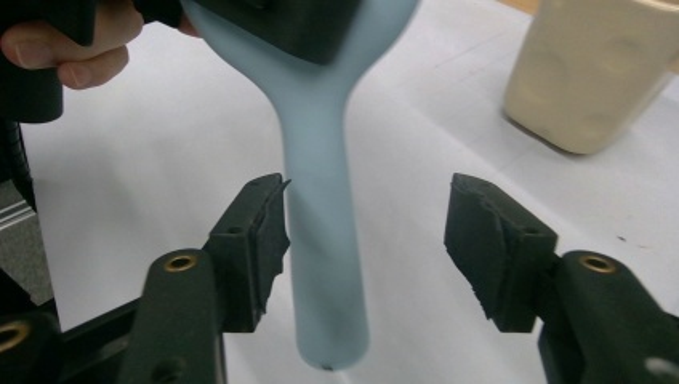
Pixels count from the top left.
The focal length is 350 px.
1. how far away is the cream cup near column 593, row 72 from the camera in this shot
A rough figure will do.
roughly 21 centimetres
2. The spot at pixel column 324, row 196 — depth? A rough figure will do.
roughly 12 centimetres
3. which one is more distant the spot at pixel column 441, row 152 or the spot at pixel column 546, row 298
the spot at pixel column 441, row 152
4. Estimate the distance between the camera and the spot at pixel column 104, row 90. A rough figure will do.
roughly 33 centimetres
5. Checking: how far is the spot at pixel column 534, row 132 from my camera right now? A rough figure will do.
roughly 26 centimetres
6. Length of the straight line joining the spot at pixel column 546, row 298 and the cream cup near column 593, row 72? A rough figure will do.
roughly 19 centimetres
7. What distance is the spot at pixel column 112, row 154 from the camera at? A rough figure will do.
roughly 27 centimetres
8. What distance separates the spot at pixel column 511, row 188 from the camera? A rough figure will do.
roughly 24 centimetres
